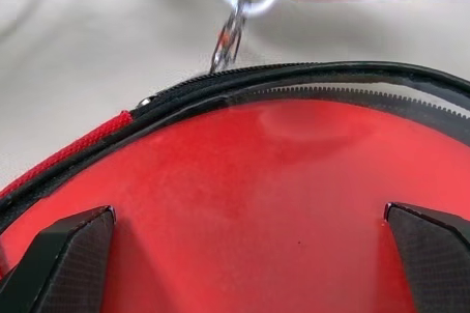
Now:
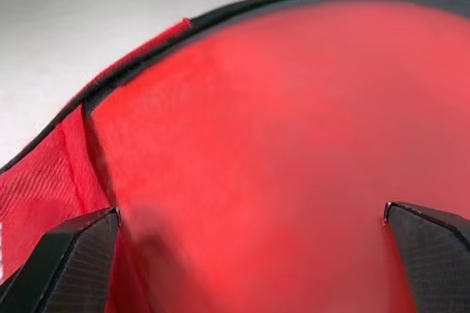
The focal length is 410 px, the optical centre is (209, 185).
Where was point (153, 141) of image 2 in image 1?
hidden
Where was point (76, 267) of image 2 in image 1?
on the gripper
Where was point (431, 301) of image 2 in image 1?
on the gripper
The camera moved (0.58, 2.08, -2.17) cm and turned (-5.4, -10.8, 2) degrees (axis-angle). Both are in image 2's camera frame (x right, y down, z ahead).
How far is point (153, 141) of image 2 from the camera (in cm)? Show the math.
Same point in image 1: hidden, so can't triangulate
Depth by eye ≈ 12.3 cm
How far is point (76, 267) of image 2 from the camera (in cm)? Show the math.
Same point in image 1: it moves with the camera, so can't triangulate
Depth by eye ≈ 7.3 cm
